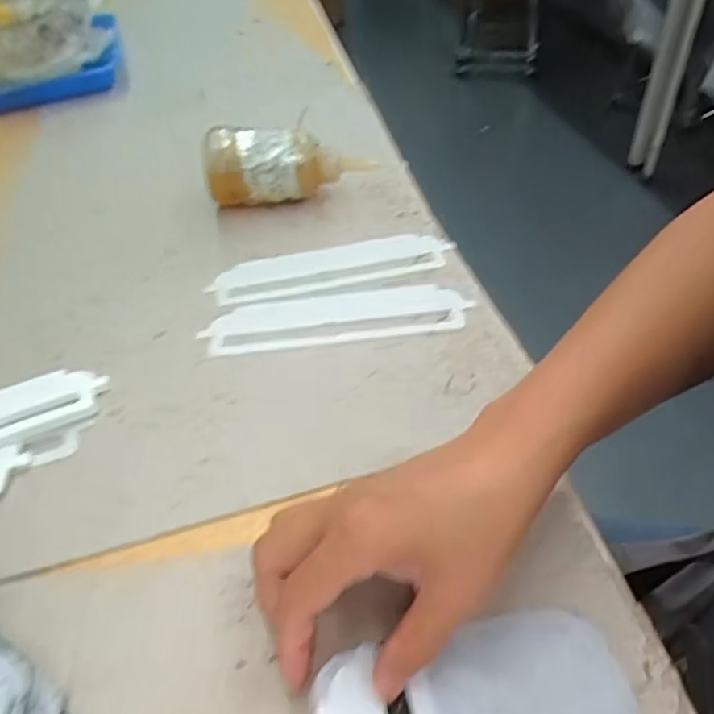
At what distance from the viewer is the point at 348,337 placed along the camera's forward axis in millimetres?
421

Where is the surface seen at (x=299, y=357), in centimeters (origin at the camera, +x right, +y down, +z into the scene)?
(-3.9, 0.0, 41.2)

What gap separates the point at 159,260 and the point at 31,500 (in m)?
0.23

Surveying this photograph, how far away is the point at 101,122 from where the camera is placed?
0.69 meters

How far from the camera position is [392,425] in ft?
1.20

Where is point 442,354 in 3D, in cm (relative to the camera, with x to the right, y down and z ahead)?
(5.5, -0.1, 40.0)

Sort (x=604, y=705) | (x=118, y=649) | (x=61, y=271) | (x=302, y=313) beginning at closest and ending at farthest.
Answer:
1. (x=604, y=705)
2. (x=118, y=649)
3. (x=302, y=313)
4. (x=61, y=271)

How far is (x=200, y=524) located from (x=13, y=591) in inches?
3.78

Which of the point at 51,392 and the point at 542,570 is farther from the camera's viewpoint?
the point at 51,392

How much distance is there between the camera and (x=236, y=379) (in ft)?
1.32

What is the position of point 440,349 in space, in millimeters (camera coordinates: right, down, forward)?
(55, -5, 404)

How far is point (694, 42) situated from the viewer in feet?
5.05

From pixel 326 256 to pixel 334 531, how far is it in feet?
0.92

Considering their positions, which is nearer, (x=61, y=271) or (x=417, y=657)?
(x=417, y=657)

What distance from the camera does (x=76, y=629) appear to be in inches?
11.61

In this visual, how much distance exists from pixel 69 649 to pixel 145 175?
17.25 inches

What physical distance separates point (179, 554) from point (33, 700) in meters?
0.09

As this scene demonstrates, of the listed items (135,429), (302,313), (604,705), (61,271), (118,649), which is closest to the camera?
(604,705)

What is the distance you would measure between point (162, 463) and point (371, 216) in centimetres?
27.8

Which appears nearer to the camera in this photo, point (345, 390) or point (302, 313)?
point (345, 390)

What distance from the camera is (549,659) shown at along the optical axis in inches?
10.48

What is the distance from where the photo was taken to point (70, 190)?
1.903 feet

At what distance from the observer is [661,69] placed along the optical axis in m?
1.57
